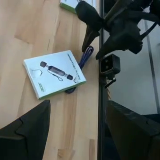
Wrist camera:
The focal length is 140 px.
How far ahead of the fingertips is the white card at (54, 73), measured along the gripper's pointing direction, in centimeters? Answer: The white card at (54, 73) is 19.8 cm ahead.
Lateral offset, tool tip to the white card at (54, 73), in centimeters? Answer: Close to 3.4 cm left.
